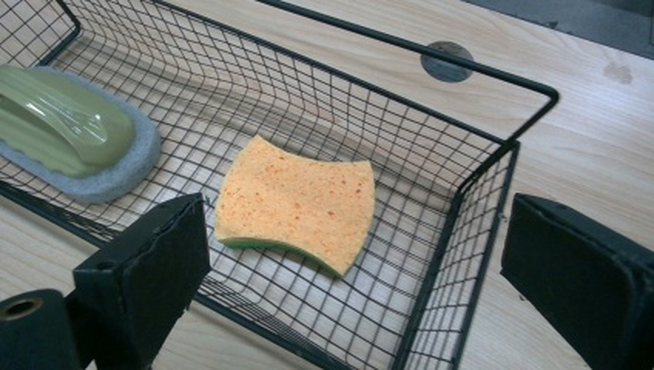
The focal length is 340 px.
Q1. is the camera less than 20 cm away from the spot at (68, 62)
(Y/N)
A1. N.

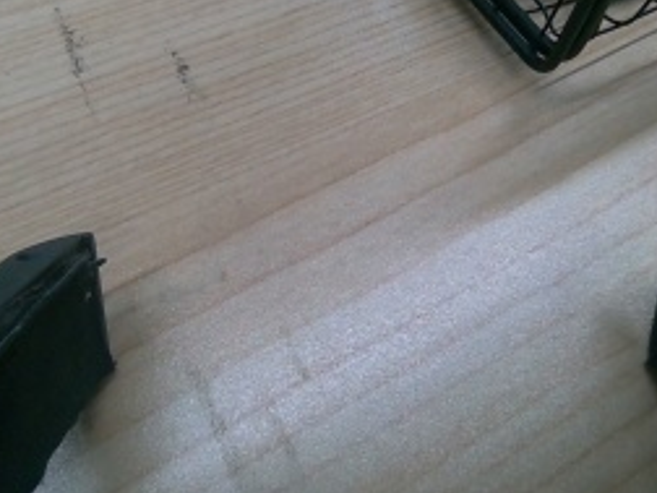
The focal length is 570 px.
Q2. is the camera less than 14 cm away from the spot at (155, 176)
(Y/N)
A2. Y.

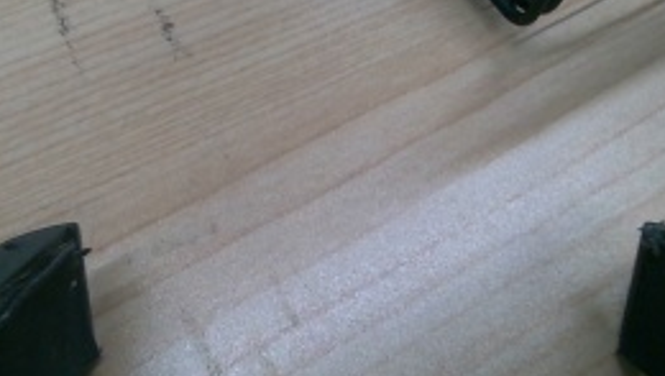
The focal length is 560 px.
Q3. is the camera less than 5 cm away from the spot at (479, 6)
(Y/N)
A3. N.

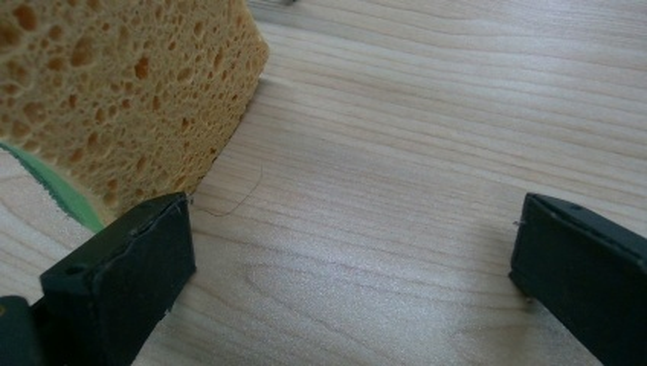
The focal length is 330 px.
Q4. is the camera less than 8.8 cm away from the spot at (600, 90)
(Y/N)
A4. N.

